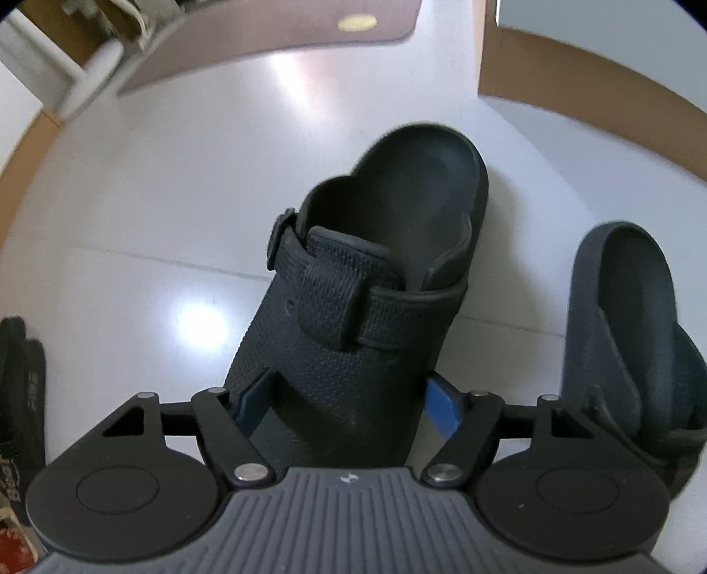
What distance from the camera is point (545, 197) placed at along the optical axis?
0.265m

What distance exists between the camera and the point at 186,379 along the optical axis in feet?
0.908

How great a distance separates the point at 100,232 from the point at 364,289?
435 mm

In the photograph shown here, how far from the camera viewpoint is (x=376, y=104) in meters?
0.322

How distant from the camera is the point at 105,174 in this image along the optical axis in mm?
387

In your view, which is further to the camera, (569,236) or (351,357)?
(569,236)

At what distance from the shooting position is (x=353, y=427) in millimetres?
132

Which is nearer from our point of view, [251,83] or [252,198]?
[252,198]

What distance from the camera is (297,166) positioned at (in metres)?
0.314

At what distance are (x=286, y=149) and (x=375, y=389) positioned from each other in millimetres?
290

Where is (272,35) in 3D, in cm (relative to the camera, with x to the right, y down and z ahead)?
(-13.2, -44.0, 40.2)

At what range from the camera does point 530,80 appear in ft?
0.746

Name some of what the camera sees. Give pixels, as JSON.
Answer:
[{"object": "black textured clog", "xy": [380, 247]}, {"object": "black slides", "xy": [22, 398]}]

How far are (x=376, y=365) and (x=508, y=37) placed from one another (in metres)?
0.284

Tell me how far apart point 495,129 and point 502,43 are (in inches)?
4.17

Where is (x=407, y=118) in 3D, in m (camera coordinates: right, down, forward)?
(0.059, -0.193, 0.310)

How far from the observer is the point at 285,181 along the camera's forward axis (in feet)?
1.023
